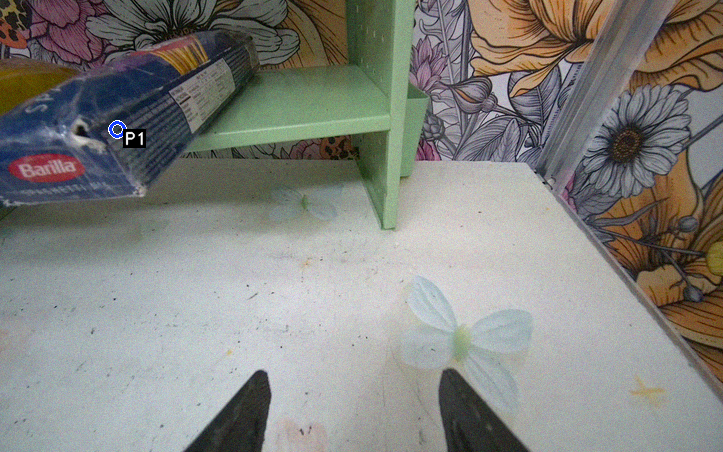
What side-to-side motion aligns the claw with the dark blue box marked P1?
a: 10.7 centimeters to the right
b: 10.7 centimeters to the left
b

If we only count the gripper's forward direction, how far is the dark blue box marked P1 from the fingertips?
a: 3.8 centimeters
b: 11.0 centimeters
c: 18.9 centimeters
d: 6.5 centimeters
d

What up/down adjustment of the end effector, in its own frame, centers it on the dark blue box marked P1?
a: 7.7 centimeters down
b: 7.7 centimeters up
b

